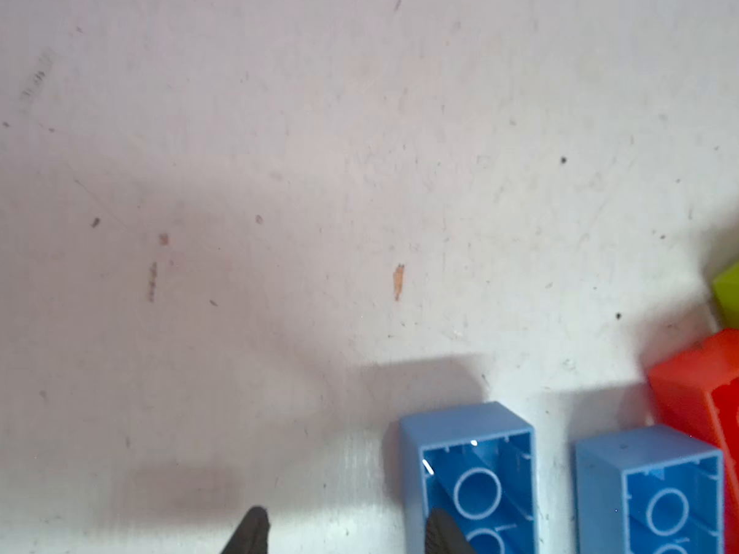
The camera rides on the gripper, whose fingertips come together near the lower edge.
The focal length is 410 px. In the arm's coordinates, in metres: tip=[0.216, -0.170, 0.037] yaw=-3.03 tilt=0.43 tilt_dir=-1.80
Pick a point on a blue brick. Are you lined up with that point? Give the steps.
Blue brick: pixel (480, 486)
Going straight down, the gripper lands at: (327, 472)
Gap right in the image ≈ 0.041 m
Gap up in the image ≈ 0.001 m
Image right, in the arm's axes = (cos(yaw), sin(yaw)) = (cos(-3.03), sin(-3.03)) = (-0.994, -0.111)
Image up, in the arm's axes = (-sin(yaw), cos(yaw)) = (0.111, -0.994)
Move = gap right × image right + gap up × image up = 0.041 × (-0.994, -0.111) + 0.001 × (0.111, -0.994) = (-0.041, -0.006) m
Target = tip + move = (0.216, -0.170) + (-0.041, -0.006) = (0.175, -0.176) m
Length of the move = √((-0.041)² + (-0.006)²) = 0.041 m
Lined up (within 0.02 m)? 0.041 ≥ 0.02, so no
